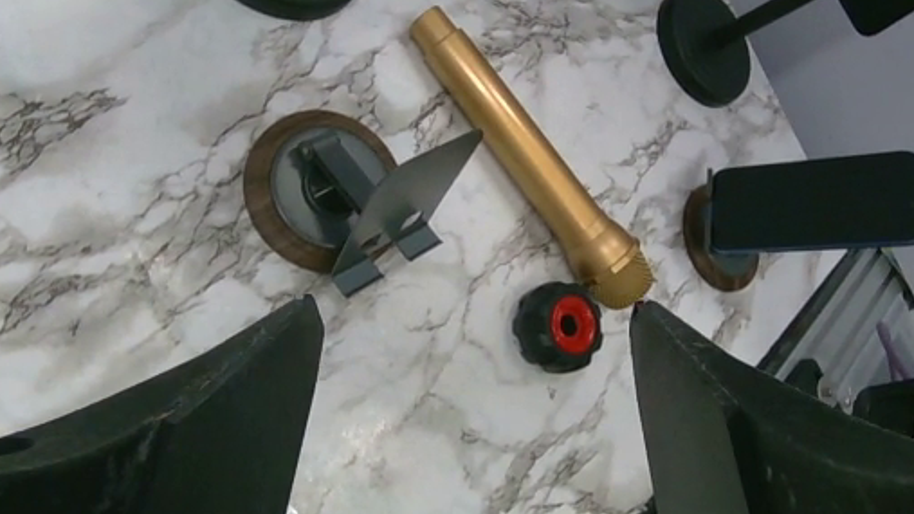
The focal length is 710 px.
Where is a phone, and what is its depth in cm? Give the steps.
Position in the image: (857, 202)
Edges: (812, 161), (818, 248)
Apparent span = sqrt((818 - 812)^2 + (248 - 161)^2) = 87 px
Physical span: about 6.7 cm
Distance = focal length * physical span / apparent span = 710 * 6.7 / 87 = 54.7 cm
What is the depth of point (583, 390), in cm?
48.0
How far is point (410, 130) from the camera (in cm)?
44.5
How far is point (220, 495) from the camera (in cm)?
9.9
